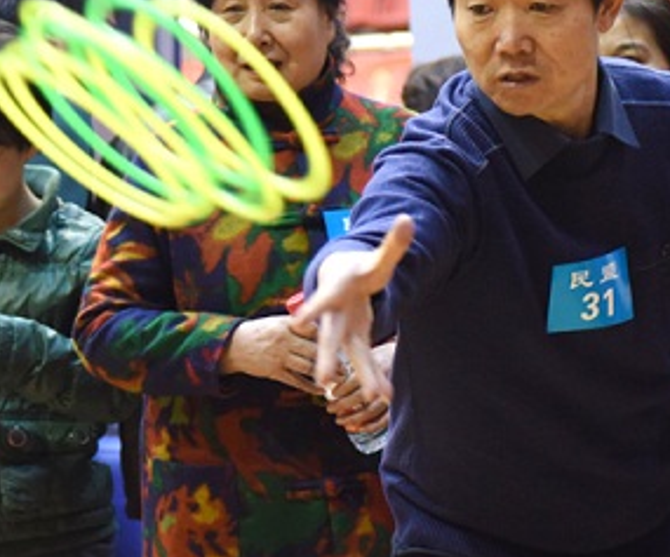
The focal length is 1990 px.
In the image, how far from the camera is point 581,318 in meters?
2.59

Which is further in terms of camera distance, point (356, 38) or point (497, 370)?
point (356, 38)

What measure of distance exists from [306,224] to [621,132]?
63cm

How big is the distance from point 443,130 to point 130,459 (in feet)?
4.37

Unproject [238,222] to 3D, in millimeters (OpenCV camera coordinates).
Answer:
(-152, -89, 3138)

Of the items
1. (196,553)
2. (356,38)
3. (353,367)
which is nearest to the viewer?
(353,367)

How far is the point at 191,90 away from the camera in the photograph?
272cm

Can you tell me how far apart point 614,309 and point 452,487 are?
32 cm

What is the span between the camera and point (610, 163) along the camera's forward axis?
8.76 ft

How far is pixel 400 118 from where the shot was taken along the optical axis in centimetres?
333

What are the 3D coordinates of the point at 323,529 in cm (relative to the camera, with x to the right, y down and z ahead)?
(-2, 39, 309)

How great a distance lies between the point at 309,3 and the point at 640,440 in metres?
0.95

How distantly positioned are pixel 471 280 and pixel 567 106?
27cm

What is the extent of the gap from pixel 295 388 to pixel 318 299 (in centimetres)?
107

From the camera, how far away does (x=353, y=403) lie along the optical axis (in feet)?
8.93

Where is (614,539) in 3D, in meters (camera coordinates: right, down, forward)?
(0.37, 0.34, 2.63)

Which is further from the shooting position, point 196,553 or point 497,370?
point 196,553

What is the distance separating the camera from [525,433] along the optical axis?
260 centimetres

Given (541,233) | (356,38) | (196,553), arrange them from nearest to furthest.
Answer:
1. (541,233)
2. (196,553)
3. (356,38)

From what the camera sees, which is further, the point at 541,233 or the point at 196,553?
the point at 196,553

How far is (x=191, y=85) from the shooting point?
2.73 metres

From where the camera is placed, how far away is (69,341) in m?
3.36

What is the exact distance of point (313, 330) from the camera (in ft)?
9.37
